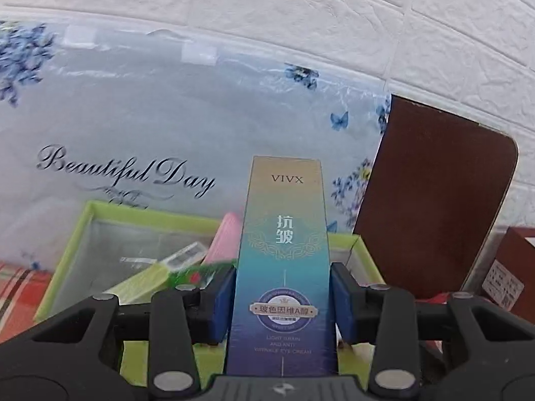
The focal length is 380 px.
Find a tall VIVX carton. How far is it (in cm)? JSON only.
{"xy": [281, 333], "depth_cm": 11.2}
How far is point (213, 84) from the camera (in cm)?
30.9
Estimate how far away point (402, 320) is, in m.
0.082
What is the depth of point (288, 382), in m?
0.061
